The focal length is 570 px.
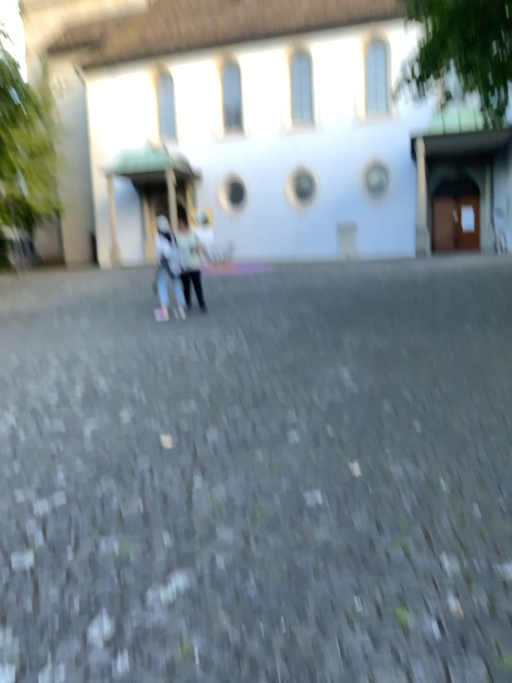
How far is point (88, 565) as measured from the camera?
242 centimetres

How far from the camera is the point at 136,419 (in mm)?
4445

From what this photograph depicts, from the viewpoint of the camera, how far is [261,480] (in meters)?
3.18

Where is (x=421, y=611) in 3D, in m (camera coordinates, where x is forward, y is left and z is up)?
(1.97, -0.57, -0.95)

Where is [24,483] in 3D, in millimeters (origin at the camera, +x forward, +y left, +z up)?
(3396, 1370, -883)

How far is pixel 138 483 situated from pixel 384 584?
5.26 feet

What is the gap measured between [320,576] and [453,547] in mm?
577

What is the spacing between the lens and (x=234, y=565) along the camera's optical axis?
234 centimetres

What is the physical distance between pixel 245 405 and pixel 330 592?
2546 mm

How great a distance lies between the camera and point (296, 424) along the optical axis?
4.09 metres

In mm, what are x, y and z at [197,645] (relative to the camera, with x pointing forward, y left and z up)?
(1889, 190, -1028)

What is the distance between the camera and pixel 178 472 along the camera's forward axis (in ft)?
11.0

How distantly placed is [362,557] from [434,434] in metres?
1.54

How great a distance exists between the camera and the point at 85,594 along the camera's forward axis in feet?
7.28

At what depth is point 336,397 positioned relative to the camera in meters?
4.66

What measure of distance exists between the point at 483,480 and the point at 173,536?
1.58 m

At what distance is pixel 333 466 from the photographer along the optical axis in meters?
3.29
